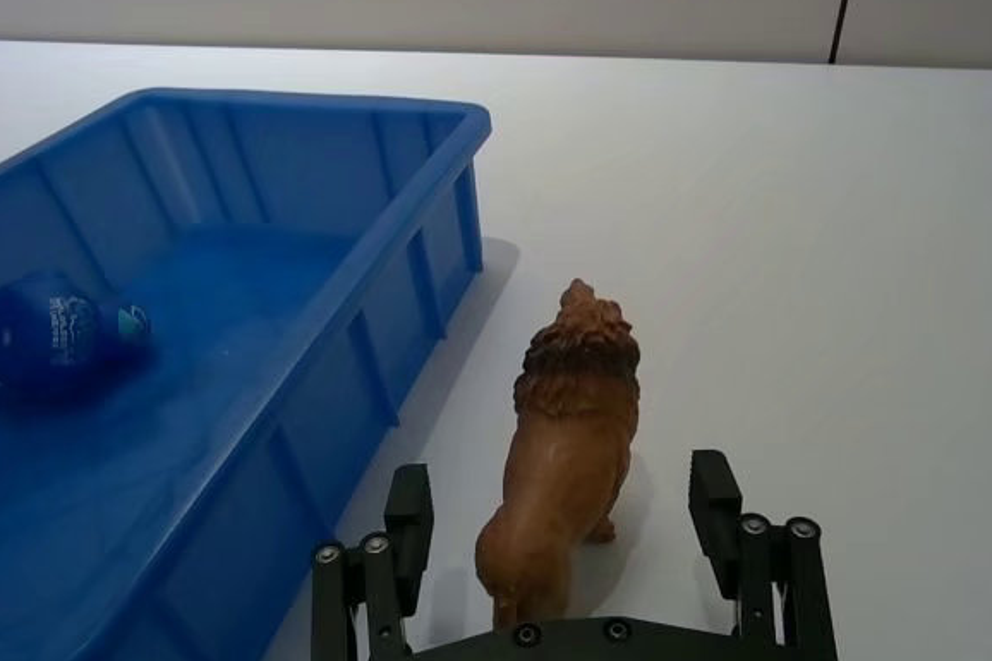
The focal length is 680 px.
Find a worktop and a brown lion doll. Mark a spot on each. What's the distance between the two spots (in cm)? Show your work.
Worktop: at (819, 203), depth ≈ 34.3 cm
Brown lion doll: at (570, 443), depth ≈ 16.8 cm
Gap across the image ≈ 16.0 cm
Depth gap = 34.3 - 16.8 = 17.5 cm
Straight-line distance = √(gap across the image² + depth gap²) = √(16.0² + 17.5²) = 23.7 cm
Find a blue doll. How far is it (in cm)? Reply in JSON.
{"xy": [55, 337], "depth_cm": 23.3}
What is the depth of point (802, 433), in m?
0.230
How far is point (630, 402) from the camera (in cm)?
17.7
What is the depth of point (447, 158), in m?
0.242
